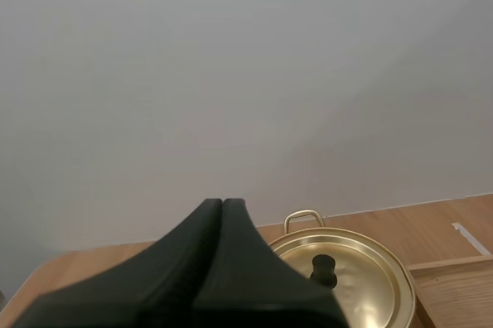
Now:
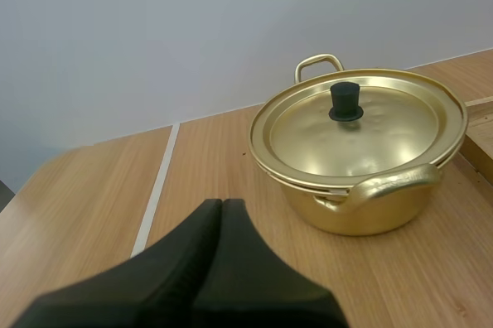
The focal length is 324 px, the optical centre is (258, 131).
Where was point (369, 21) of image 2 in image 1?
[348, 171]
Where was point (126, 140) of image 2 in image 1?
[124, 249]
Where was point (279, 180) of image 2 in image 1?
out of view
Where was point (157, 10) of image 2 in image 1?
[173, 148]
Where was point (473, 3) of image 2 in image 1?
[430, 166]
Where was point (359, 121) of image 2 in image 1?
[333, 290]
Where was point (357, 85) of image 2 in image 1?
[333, 259]
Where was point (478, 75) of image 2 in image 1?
[434, 228]
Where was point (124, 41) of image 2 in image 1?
[140, 168]
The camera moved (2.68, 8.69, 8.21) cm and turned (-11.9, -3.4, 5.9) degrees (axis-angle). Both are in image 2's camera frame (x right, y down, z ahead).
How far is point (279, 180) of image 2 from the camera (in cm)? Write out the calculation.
In image 1: out of view, so can't triangulate
Depth by eye ≈ 23.1 cm
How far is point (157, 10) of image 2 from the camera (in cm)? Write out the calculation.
In image 1: (173, 148)
Lens distortion: small
With the camera's turn undone = (173, 148) rotated by (11.9, 3.4, -5.9) degrees = (191, 88)
Parallax in y = 88 - 10 = 78 px
Pixels from centre = 88 - 131 = -43 px
Depth = (focal length · move down - pixels from centre · move ahead) / parallax = (324 · 8.69 - (-43) · 8.21) / 78 = (2815.56 - (-353.03)) / 78 = 3168.59 / 78 = 40.6 cm
